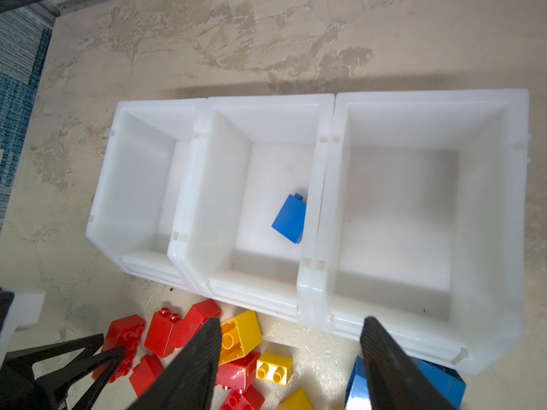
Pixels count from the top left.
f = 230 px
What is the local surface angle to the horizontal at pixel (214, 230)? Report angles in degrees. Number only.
89

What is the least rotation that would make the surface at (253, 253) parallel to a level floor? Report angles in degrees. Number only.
1

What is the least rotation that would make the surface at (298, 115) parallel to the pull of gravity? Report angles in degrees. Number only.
0

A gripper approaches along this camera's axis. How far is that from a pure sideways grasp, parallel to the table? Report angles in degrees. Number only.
66

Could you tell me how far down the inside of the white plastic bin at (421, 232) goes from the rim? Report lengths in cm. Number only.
7.6

